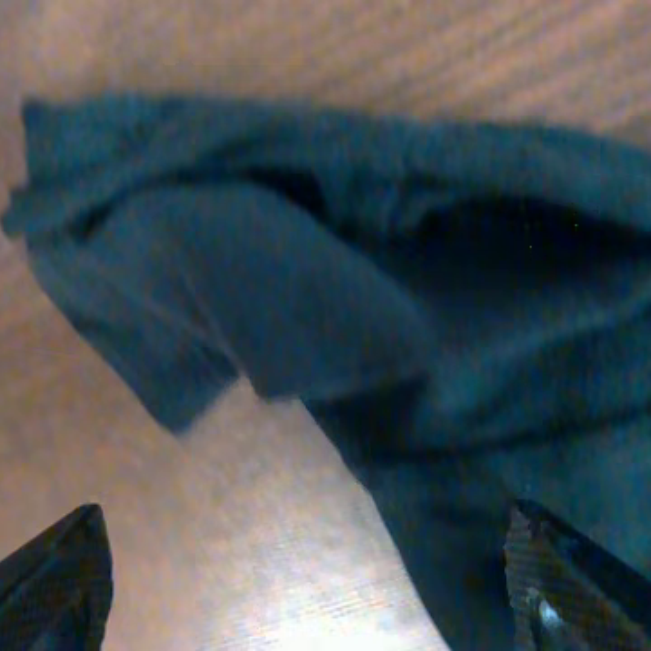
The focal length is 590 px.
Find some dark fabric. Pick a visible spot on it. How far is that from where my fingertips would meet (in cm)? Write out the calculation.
Where the fingertips would meet: at (306, 534), depth ≈ 9.5 cm
Dark fabric: at (566, 317), depth ≈ 12.0 cm
Forward = object depth − fingertip depth = 12.0 − 9.5 = 2.5 cm
Right of the fingertips ≈ 5.3 cm
Down from the fingertips ≈ -3.6 cm
Straight-line distance = √(forward² + right² + down²) = √(2.5² + 5.3² + (-3.6)²) = 6.9 cm
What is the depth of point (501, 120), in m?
0.12
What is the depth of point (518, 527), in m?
0.09
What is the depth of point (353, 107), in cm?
13.2
